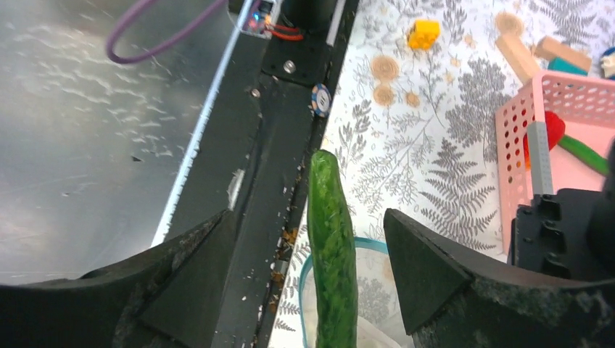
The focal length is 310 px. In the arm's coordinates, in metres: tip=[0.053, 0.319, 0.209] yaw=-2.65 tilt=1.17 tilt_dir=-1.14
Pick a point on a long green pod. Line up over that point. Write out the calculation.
Long green pod: pixel (329, 224)
Where the gripper would land: (288, 247)
Error right in the image ~ 0.015 m
Error up in the image ~ 0.000 m
Image right, in the arm's axes = (cos(yaw), sin(yaw)) = (cos(-2.65), sin(-2.65)) = (-0.882, -0.472)
Image up, in the arm's axes = (-sin(yaw), cos(yaw)) = (0.472, -0.882)
Move = error right * image right + error up * image up = 0.015 * (-0.882, -0.472) + 0.000 * (0.472, -0.882) = (-0.013, -0.007) m
Goal = tip + move = (0.053, 0.319) + (-0.013, -0.007) = (0.040, 0.312) m
Length of the move = sqrt((-0.013)**2 + (-0.007)**2) = 0.015 m
Lined up before moving (within 0.02 m)? 0.015 < 0.02, so yes
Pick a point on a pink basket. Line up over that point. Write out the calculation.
Pink basket: pixel (575, 96)
Where the gripper would land: (288, 247)
Error right in the image ~ 0.341 m
Error up in the image ~ 0.173 m
Image right, in the arm's axes = (cos(yaw), sin(yaw)) = (cos(-2.65), sin(-2.65)) = (-0.882, -0.472)
Image up, in the arm's axes = (-sin(yaw), cos(yaw)) = (0.472, -0.882)
Move = error right * image right + error up * image up = 0.341 * (-0.882, -0.472) + 0.173 * (0.472, -0.882) = (-0.219, -0.314) m
Goal = tip + move = (0.053, 0.319) + (-0.219, -0.314) = (-0.166, 0.005) m
Length of the move = sqrt((-0.219)**2 + (-0.314)**2) = 0.383 m
Lined up before moving (within 0.02 m)? 0.383 >= 0.02, so no
